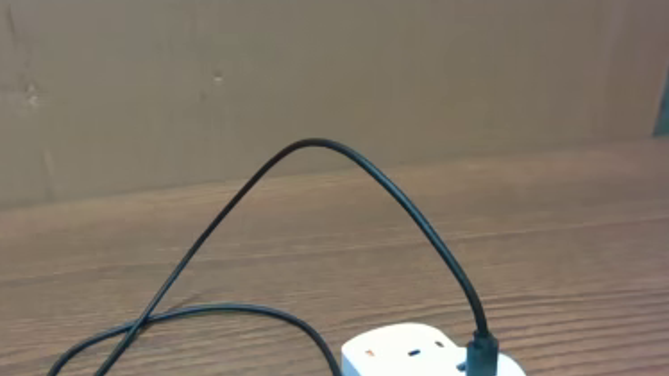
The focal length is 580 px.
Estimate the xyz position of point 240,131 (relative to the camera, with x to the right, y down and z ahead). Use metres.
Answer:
(-0.102, -0.061, 0.619)

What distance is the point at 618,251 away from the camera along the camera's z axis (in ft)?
1.62

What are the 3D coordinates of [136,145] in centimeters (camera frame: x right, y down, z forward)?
(-21.2, -4.6, 60.1)

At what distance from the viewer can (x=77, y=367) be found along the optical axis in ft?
1.18

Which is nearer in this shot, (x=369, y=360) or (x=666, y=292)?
(x=369, y=360)

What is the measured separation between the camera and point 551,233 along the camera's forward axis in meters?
0.52

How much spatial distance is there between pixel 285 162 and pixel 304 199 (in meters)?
0.07

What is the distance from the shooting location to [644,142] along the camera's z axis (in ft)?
2.33

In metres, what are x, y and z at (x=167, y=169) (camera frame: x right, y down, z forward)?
(-0.184, -0.021, 0.618)

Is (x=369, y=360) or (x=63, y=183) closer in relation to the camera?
(x=369, y=360)

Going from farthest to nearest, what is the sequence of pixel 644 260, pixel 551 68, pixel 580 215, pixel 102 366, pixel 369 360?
pixel 551 68 → pixel 580 215 → pixel 644 260 → pixel 102 366 → pixel 369 360

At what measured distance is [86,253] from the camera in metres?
0.49

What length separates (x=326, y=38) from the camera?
1.976 feet

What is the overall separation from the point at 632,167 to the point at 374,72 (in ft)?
0.91

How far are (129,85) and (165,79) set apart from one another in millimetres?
37

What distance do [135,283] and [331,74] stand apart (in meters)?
0.30

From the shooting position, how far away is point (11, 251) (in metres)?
0.50

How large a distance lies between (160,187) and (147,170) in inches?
0.91

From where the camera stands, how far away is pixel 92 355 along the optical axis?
0.37 metres

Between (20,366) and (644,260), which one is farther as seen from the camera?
(644,260)

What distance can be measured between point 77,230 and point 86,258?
6.3 cm

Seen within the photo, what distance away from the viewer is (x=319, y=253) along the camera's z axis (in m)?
0.49

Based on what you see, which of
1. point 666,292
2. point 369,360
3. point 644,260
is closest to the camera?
point 369,360
